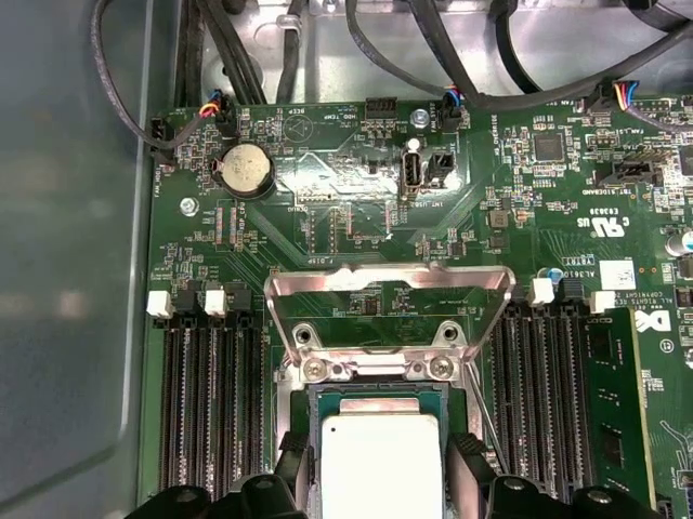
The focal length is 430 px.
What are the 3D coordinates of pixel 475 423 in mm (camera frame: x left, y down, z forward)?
(-48, 58, 157)

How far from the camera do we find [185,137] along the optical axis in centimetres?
16.3

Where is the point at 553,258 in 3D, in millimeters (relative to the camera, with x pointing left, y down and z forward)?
(-82, -3, 167)

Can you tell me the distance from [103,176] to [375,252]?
3.99 inches

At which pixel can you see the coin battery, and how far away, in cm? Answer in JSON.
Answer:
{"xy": [244, 169], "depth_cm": 16.9}

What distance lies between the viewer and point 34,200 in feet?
0.38

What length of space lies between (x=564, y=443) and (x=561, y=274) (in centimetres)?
6.2

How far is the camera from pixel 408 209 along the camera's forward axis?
0.562 feet

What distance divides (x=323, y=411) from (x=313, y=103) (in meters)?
0.12

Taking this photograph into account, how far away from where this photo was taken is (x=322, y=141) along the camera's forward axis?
0.18m

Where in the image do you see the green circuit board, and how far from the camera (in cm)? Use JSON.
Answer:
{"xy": [357, 216], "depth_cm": 17.1}

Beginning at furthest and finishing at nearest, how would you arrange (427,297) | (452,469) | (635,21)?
(635,21) > (427,297) > (452,469)

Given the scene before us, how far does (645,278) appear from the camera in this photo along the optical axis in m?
0.17

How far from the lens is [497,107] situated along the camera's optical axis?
166mm

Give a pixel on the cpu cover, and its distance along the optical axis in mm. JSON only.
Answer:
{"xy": [390, 281], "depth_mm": 167}

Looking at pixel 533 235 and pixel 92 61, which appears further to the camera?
pixel 533 235

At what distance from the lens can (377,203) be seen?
17.2 centimetres

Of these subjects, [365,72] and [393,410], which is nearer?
[393,410]

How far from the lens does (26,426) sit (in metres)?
0.11

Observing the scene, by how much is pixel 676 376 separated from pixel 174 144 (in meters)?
0.21
